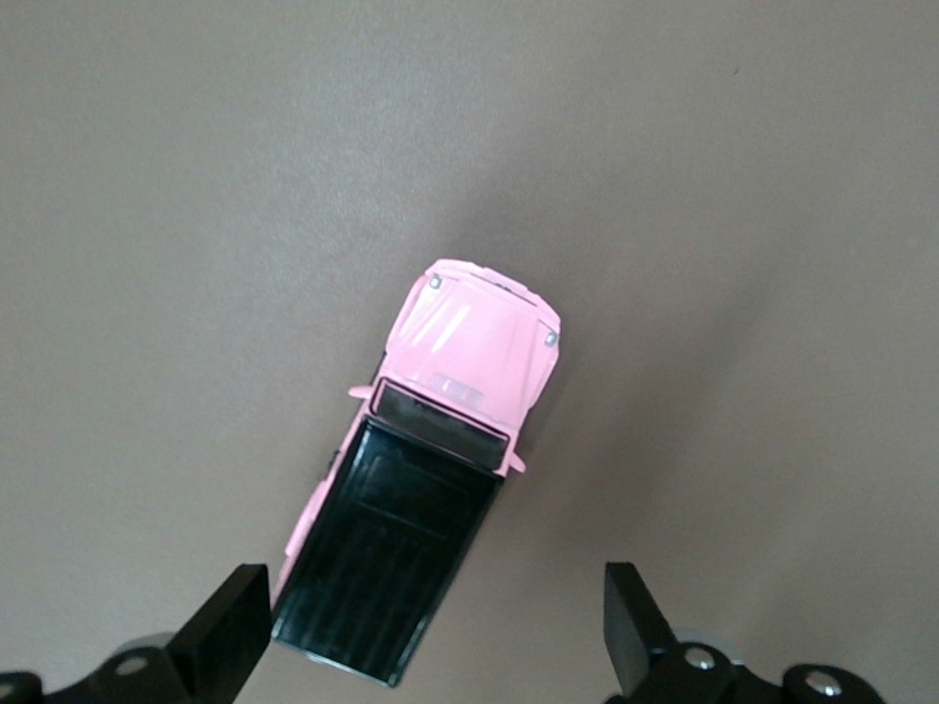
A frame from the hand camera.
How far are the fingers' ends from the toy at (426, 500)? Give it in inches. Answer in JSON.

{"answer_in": 0.9}

